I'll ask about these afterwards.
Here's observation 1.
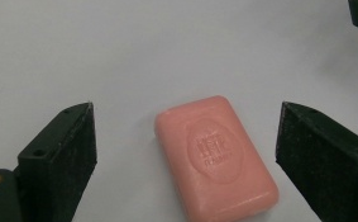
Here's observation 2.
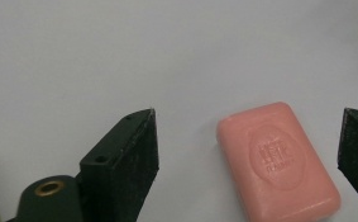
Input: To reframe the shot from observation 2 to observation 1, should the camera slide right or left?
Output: right
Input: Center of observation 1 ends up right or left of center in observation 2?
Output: right
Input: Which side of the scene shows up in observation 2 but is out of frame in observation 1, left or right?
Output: left
